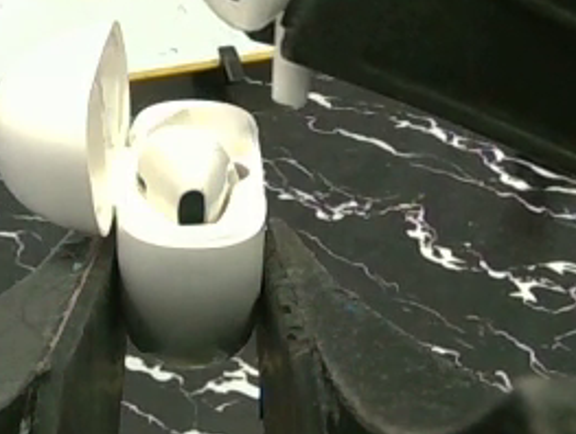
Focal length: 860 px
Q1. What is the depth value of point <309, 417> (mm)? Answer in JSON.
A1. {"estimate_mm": 73}

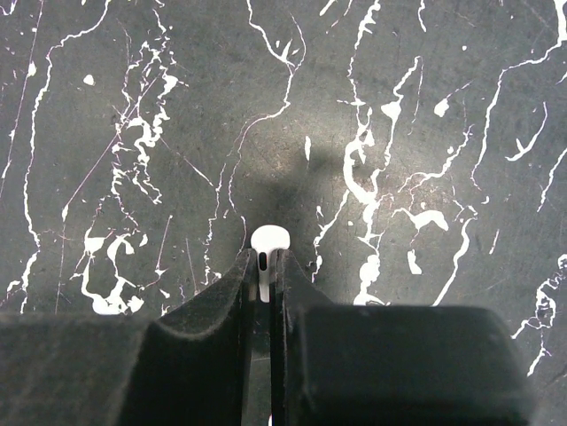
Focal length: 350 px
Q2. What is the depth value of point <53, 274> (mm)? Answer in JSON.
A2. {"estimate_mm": 164}

